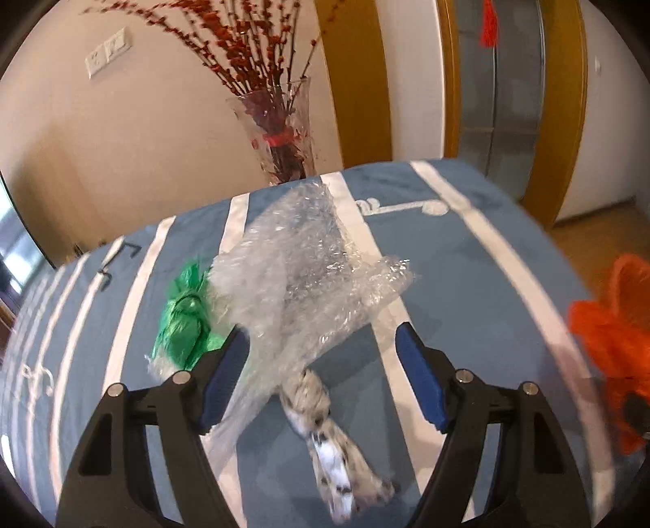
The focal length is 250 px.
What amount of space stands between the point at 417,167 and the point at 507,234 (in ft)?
0.550

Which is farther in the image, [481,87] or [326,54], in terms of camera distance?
[481,87]

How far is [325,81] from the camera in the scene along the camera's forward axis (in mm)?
531

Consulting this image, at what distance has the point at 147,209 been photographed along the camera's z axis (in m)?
0.695

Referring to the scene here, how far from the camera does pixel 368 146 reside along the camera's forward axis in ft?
2.209

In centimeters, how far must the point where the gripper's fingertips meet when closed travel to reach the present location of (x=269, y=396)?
5.7

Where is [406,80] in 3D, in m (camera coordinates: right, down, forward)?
(0.238, -0.532, 0.542)

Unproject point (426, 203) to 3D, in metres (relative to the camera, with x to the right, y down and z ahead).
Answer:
(0.117, -0.070, 0.260)

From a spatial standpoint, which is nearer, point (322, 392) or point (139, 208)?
point (322, 392)

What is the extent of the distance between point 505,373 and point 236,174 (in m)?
0.769

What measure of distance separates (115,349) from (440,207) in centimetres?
38.5

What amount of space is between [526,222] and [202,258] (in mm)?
374

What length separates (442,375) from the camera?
7.3 cm

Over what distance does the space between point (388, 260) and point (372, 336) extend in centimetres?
7.3

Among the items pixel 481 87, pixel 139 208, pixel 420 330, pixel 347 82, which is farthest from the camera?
pixel 481 87

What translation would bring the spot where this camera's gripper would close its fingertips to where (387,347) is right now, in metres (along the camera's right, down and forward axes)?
(0.043, 0.020, 0.027)

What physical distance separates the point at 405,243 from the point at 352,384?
0.445ft

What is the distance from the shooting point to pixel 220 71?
0.816ft

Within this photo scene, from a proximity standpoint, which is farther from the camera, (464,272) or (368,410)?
(464,272)

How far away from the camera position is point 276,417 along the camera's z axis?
0.441 feet

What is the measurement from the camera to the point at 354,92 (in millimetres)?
550

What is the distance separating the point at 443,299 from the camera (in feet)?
0.572

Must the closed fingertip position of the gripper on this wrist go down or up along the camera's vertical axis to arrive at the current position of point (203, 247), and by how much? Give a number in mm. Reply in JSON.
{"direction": "up", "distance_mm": 55}

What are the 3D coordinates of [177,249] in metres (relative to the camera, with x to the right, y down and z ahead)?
(-0.184, -0.020, 0.277)

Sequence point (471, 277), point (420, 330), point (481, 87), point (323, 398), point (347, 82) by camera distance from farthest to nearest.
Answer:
point (481, 87), point (347, 82), point (471, 277), point (420, 330), point (323, 398)

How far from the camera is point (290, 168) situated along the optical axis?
388mm

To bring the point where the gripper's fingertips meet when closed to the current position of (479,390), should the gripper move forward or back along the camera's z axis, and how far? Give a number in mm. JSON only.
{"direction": "back", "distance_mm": 69}
